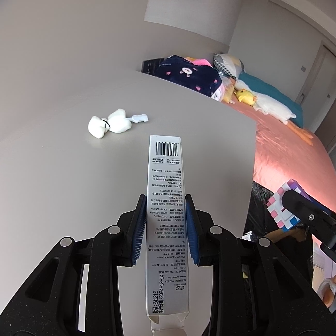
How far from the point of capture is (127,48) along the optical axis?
42.9 cm

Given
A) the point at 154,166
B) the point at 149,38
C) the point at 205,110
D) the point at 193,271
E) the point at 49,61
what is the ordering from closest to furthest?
the point at 154,166 → the point at 193,271 → the point at 49,61 → the point at 205,110 → the point at 149,38

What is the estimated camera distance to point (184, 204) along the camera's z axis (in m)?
0.108

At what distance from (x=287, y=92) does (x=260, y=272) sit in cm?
329.3

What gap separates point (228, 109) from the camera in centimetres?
46.2

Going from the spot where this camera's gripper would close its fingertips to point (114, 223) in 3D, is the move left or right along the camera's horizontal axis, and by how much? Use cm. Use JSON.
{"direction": "left", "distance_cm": 6.4}

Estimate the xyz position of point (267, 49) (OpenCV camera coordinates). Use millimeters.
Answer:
(1716, -2020, 1760)

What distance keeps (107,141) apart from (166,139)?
169 millimetres

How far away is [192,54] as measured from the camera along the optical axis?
36.50 inches

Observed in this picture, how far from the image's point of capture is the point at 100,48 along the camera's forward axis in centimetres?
33.6

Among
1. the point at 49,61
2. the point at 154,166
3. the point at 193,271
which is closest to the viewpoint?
the point at 154,166

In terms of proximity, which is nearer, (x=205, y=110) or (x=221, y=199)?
(x=221, y=199)

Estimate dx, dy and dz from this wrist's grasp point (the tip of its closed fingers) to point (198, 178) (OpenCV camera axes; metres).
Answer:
(0.051, -0.014, 0.122)

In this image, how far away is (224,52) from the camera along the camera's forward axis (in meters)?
1.866

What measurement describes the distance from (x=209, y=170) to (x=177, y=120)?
147 millimetres

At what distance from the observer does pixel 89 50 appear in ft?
1.016

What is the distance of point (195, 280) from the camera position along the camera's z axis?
153 millimetres

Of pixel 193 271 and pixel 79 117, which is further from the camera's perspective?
pixel 79 117

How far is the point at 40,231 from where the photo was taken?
0.466 feet

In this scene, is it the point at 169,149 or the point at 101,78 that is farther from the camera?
the point at 101,78

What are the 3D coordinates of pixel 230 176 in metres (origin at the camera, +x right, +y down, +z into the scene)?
(0.113, 0.016, 0.273)

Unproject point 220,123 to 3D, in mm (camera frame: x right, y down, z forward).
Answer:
(136, -114, 387)

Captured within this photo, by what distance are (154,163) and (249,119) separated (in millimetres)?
466

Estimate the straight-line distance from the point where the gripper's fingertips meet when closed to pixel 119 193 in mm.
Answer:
99

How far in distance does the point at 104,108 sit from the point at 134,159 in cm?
17.3

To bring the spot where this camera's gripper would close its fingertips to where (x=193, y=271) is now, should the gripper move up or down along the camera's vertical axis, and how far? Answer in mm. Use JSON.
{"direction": "down", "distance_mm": 92}

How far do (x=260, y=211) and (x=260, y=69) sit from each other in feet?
9.329
